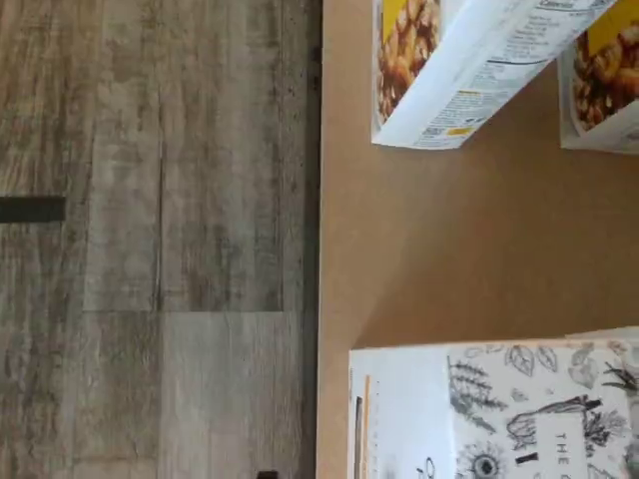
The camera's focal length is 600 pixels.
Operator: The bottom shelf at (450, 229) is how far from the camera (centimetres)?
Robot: 38 centimeters
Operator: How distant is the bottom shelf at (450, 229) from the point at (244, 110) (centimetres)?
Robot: 18 centimeters
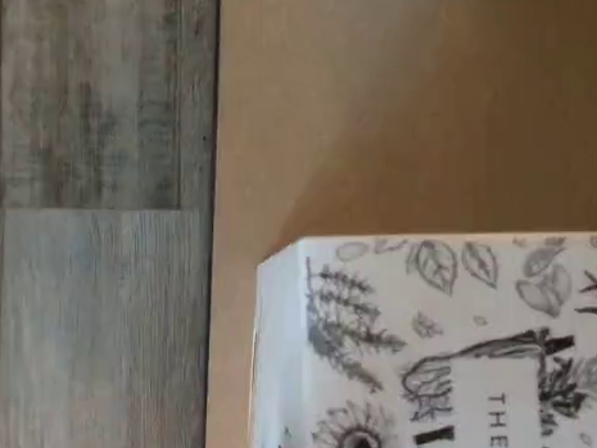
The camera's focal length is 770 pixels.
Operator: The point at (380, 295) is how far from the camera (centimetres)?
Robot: 13 centimeters
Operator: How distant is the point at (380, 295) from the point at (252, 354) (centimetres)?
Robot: 18 centimeters
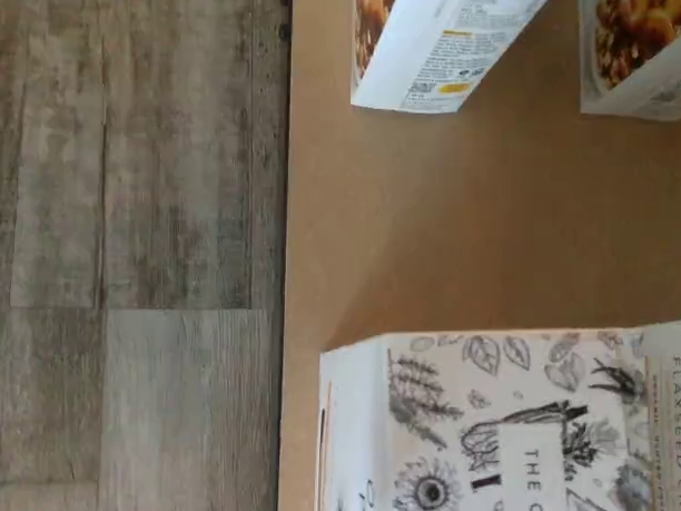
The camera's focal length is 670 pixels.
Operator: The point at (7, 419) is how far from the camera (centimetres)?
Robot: 38 centimeters
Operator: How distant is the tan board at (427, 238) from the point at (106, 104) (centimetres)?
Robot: 22 centimeters
